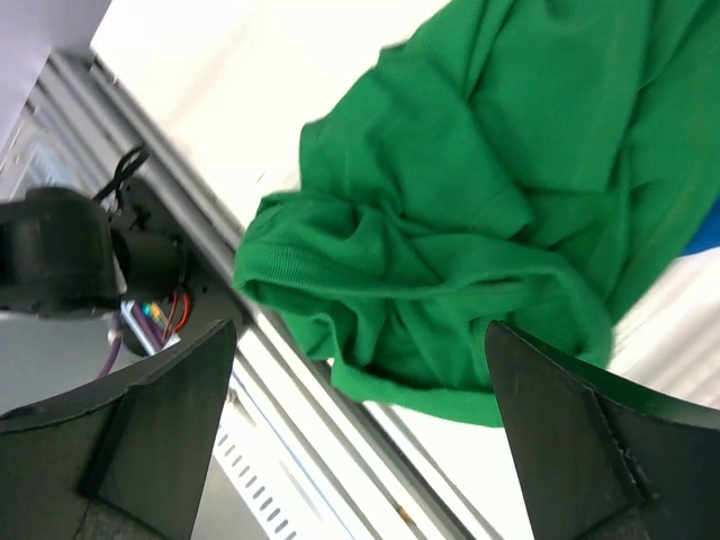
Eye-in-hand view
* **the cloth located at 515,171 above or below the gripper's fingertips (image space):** above
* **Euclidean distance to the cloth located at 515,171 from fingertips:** 171 mm
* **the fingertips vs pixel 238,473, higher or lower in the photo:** higher
